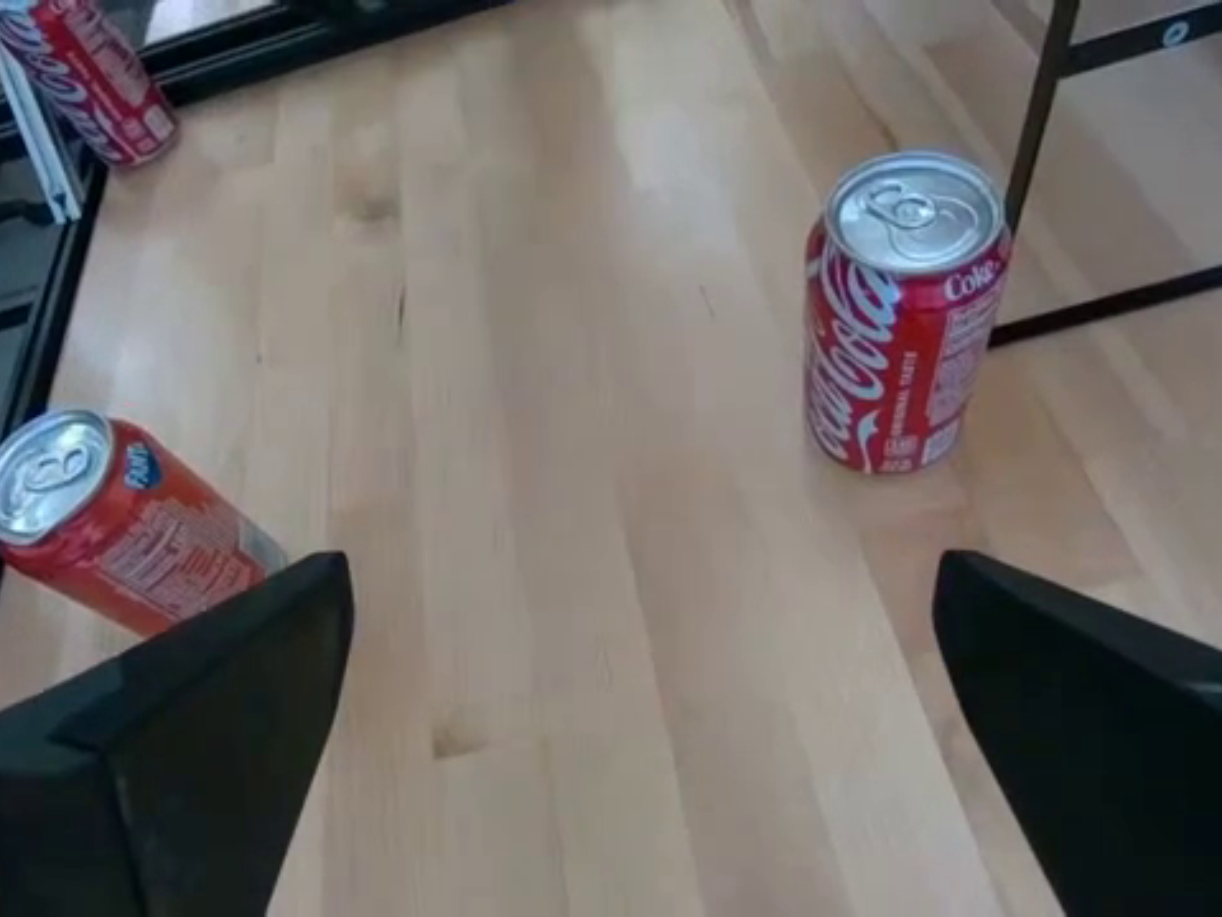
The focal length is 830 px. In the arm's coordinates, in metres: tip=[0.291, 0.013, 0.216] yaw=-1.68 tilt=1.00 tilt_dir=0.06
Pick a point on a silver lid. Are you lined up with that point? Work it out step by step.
Silver lid: pixel (915, 207)
Going straight down, the gripper lands at: (766, 875)
Gap right in the image ≈ 0.078 m
Gap up in the image ≈ 0.172 m
Image right, in the arm's axes = (cos(yaw), sin(yaw)) = (cos(-1.68), sin(-1.68)) = (-0.109, -0.994)
Image up, in the arm's axes = (-sin(yaw), cos(yaw)) = (0.994, -0.109)
Move = gap right × image right + gap up × image up = 0.078 × (-0.109, -0.994) + 0.172 × (0.994, -0.109) = (0.162, -0.096) m
Goal = tip + move = (0.291, 0.013) + (0.162, -0.096) = (0.453, -0.083) m
Distance to move = √(0.162² + (-0.096)²) = 0.188 m
Lined up (within 0.02 m)? 0.188 ≥ 0.02, so no
